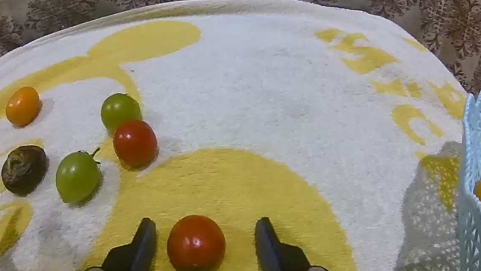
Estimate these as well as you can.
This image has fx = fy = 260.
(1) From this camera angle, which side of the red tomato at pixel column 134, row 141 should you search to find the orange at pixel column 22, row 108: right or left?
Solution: left
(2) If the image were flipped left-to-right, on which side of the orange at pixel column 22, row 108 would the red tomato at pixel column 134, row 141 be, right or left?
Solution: left
